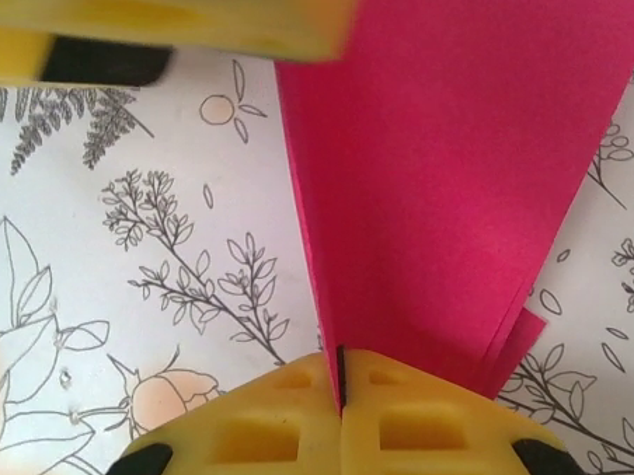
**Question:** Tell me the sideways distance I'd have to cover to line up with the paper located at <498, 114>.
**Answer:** right by 3 centimetres

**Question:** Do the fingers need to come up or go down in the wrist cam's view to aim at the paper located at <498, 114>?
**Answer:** up

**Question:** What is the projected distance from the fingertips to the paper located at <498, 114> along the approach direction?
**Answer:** around 4 centimetres

